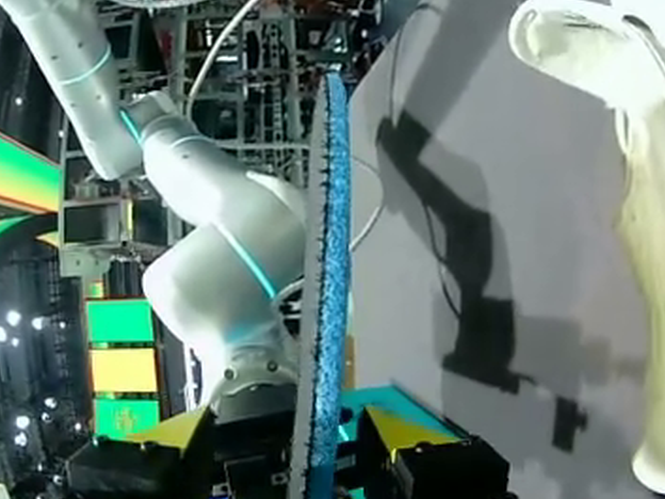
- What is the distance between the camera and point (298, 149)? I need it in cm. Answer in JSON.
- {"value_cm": 243.0}
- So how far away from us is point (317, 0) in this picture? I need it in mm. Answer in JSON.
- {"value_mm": 2627}
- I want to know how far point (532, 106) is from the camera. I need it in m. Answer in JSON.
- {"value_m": 0.323}
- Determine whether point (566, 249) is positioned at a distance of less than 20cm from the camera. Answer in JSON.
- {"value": false}
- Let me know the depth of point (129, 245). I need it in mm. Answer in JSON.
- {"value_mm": 2157}
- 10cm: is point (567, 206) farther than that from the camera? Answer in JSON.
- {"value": true}
